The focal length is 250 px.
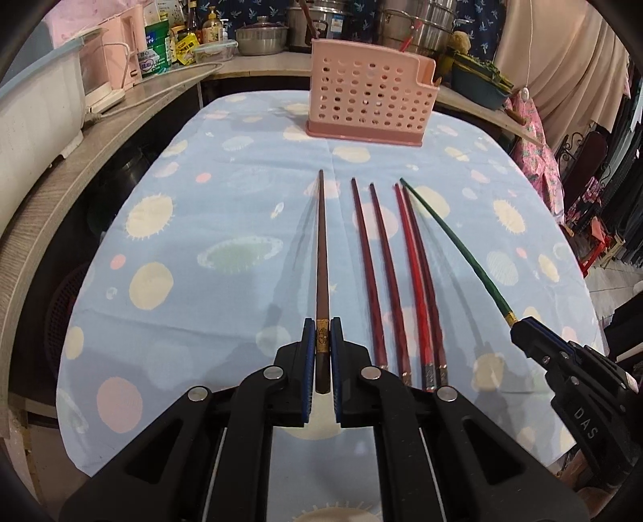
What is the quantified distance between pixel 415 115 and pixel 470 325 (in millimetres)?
295

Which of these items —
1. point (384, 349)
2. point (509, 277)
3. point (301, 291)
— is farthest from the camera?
point (509, 277)

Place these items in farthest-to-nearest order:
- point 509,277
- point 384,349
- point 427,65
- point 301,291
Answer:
point 427,65
point 509,277
point 301,291
point 384,349

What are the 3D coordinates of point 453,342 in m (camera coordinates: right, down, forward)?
(0.107, 0.067, 0.173)

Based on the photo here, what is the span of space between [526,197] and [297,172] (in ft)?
1.28

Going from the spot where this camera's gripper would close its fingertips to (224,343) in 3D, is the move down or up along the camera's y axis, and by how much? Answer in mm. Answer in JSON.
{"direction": "down", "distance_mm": 24}

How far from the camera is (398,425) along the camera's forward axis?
51mm

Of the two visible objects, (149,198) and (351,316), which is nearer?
(351,316)

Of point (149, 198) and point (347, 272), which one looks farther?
point (149, 198)

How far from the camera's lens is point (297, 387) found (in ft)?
0.24

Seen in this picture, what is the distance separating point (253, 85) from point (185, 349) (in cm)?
64.2

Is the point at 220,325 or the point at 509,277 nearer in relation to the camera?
the point at 220,325

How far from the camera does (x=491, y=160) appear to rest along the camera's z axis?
14.49 inches

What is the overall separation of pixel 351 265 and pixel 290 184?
11.7cm

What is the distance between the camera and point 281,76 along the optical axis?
0.49 meters

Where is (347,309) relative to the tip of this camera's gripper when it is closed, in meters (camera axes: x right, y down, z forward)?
(0.019, 0.002, 0.053)

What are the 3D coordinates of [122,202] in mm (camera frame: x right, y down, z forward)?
(-435, -127, 397)

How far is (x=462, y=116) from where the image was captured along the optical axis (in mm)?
577

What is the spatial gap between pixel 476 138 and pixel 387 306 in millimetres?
491

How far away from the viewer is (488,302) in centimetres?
19.6

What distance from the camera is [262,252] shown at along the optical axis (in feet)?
0.67

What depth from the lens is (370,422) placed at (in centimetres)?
6.4

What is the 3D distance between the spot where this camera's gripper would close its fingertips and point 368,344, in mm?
57

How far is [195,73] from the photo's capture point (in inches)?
15.00

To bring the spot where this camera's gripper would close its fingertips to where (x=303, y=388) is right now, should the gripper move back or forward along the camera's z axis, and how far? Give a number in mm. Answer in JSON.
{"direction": "back", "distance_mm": 58}

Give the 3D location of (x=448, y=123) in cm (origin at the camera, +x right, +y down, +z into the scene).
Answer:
(28.5, -31.2, 44.5)

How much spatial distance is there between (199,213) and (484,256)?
30.2cm
